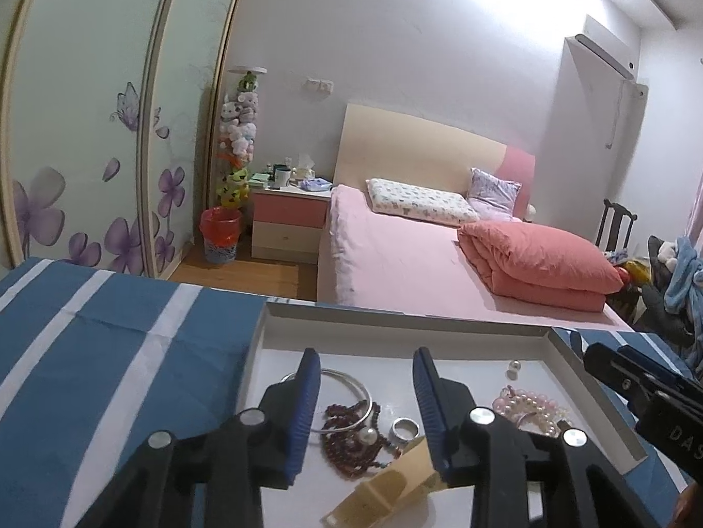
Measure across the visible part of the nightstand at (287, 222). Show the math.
Actual span ≈ 46.1 cm
Edge pixels: (284, 260), (291, 185)
Span in the image = sqrt((291 - 284)^2 + (260 - 185)^2) = 75 px
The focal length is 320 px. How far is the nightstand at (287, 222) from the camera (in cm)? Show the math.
Distance from the camera = focal length * actual span / span in the image = 320 * 46.1 / 75 = 196.7 cm
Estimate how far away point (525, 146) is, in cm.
207.8
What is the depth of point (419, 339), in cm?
30.2
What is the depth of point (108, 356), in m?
0.201
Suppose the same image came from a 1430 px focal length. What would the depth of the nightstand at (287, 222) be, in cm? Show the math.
Distance from the camera = focal length * actual span / span in the image = 1430 * 46.1 / 75 = 879.0 cm
